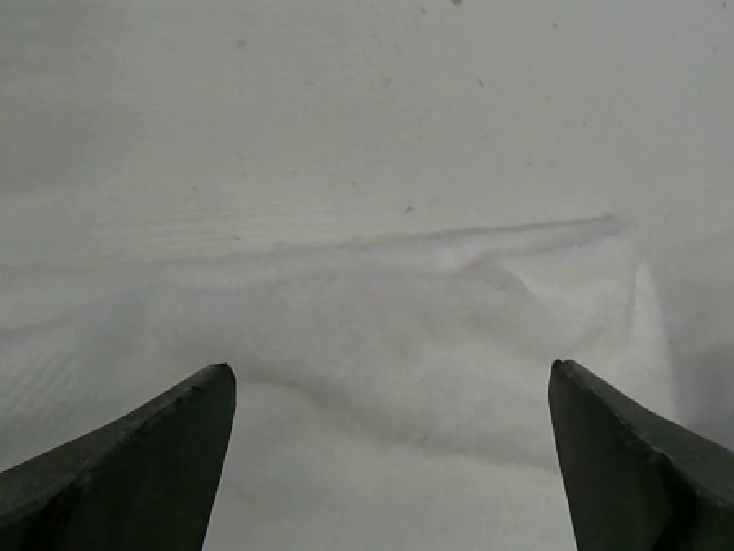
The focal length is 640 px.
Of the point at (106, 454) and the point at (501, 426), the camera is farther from the point at (501, 426).
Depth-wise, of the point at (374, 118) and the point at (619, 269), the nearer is the point at (374, 118).
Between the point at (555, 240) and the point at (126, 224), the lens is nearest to the point at (126, 224).
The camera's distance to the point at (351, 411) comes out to 30.4 cm.
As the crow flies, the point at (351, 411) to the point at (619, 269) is 19.5 cm.
